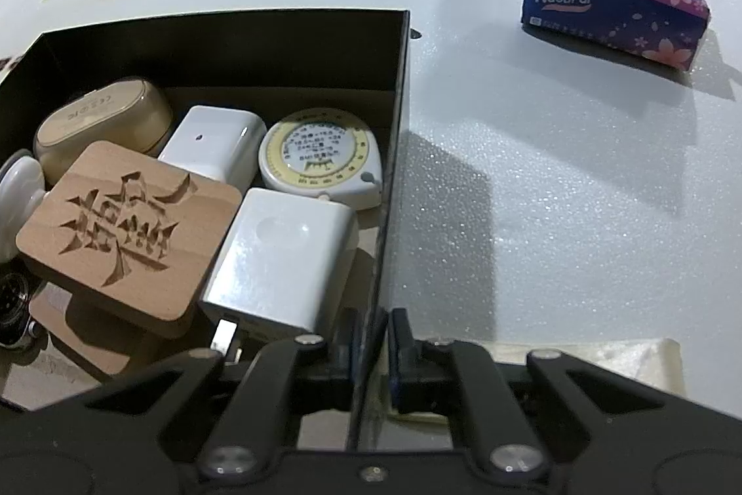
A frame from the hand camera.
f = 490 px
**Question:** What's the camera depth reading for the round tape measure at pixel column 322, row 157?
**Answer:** Approximately 0.205 metres.

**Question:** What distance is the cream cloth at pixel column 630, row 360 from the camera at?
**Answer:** Approximately 0.153 metres.

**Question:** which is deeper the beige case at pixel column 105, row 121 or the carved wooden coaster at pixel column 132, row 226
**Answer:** The beige case.

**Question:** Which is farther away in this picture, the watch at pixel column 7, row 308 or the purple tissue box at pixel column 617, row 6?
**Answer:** The purple tissue box.

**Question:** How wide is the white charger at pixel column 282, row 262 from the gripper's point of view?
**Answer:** Approximately 0.046 metres.

